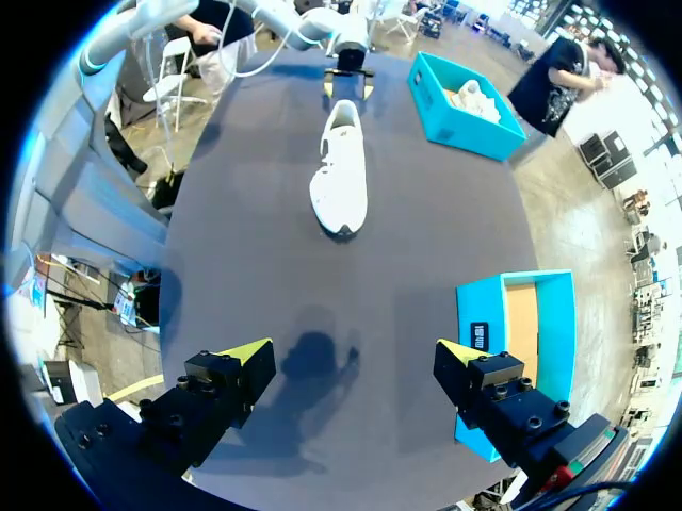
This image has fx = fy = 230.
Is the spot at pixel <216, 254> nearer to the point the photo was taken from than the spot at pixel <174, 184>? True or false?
True.

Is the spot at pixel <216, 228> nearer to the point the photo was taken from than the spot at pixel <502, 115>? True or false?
True.

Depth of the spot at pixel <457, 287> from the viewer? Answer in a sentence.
The spot at pixel <457, 287> sits about 0.443 meters away.

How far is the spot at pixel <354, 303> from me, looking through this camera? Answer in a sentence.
I'd say 0.409 meters.

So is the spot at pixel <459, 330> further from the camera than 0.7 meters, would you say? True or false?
False.

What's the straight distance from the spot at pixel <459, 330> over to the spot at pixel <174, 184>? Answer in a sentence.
The distance is about 1.293 meters.

